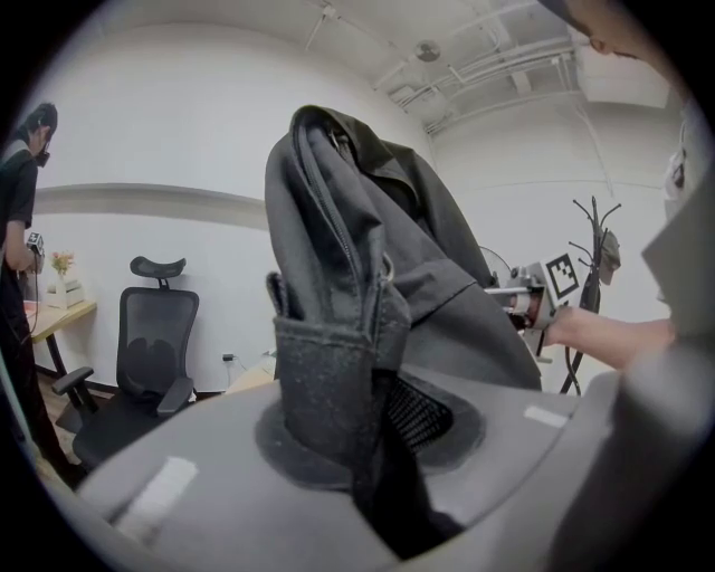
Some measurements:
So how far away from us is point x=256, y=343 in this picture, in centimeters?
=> 108.2 cm.
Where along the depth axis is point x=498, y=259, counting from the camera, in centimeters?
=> 98.0 cm.
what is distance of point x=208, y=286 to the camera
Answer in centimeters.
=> 85.4 cm.
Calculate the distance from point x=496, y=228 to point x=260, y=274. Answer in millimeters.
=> 1992 mm.
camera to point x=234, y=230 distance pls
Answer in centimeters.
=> 90.2 cm.
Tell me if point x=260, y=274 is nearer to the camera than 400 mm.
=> No.
